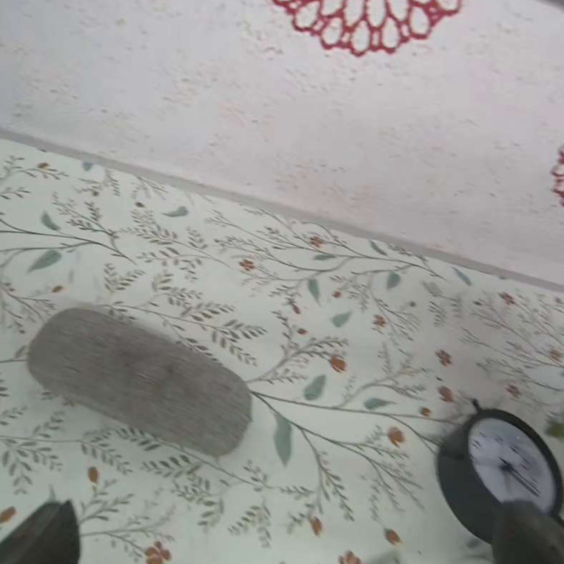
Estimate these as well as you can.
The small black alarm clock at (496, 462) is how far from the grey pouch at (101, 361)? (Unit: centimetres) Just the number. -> 29.5
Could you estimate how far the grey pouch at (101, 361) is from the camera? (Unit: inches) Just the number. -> 12.8
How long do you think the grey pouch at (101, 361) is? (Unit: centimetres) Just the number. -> 15.6
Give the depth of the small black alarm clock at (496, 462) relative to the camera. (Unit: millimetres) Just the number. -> 359
